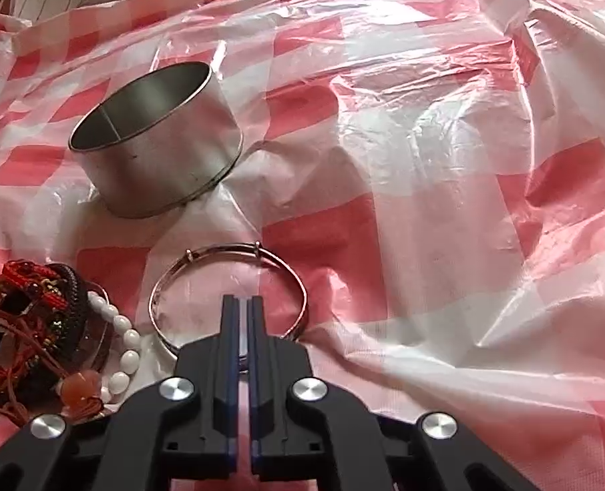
| range to the point at column 162, row 111 (cm) | 26.1 |
| the point at column 469, row 73 depth value (cm) | 20.2 |
| depth difference (the point at column 452, row 64 farther than the point at column 591, row 306) (cm) | 10.3 |
| the point at column 209, row 126 depth value (cm) | 21.1 |
| farther from lens, the point at column 13, row 319 or the point at column 574, row 219 | point at column 13, row 319 |
| distance between the point at column 574, row 219 and the point at column 452, row 64 (cm) | 12.2 |
| straight-line distance the point at column 469, row 73 to the point at column 162, row 111 (cm) | 20.0 |
